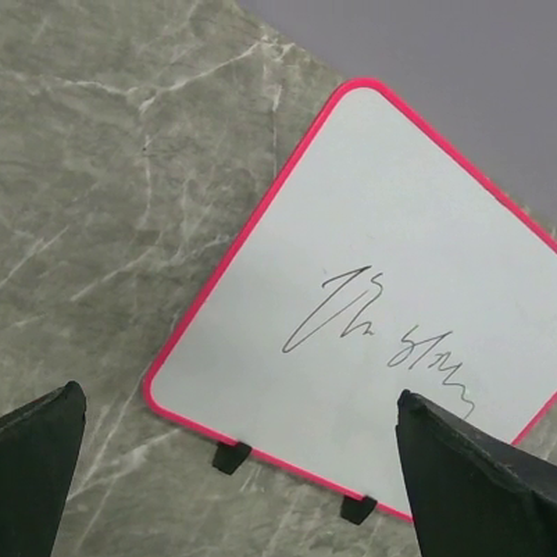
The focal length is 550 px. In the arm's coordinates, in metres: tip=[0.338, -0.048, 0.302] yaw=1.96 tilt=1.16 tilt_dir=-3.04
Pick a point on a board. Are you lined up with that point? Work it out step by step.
Board: at (384, 271)
Where the gripper would land if lowered vertically: (30, 423)
Error right in the picture ≈ 0.212 m
Error up in the picture ≈ 0.116 m
Picture right, in the arm's axes = (cos(yaw), sin(yaw)) = (cos(1.96), sin(1.96)) = (-0.379, 0.925)
Picture up, in the arm's axes = (-sin(yaw), cos(yaw)) = (-0.925, -0.379)
Move = error right * picture right + error up * picture up = 0.212 * (-0.379, 0.925) + 0.116 * (-0.925, -0.379) = (-0.188, 0.152) m
New position = tip + move = (0.338, -0.048) + (-0.188, 0.152) = (0.150, 0.104) m
Distance to move = sqrt((-0.188)^2 + 0.152^2) = 0.242 m
Lined up (within 0.02 m)? 0.242 >= 0.02, so no
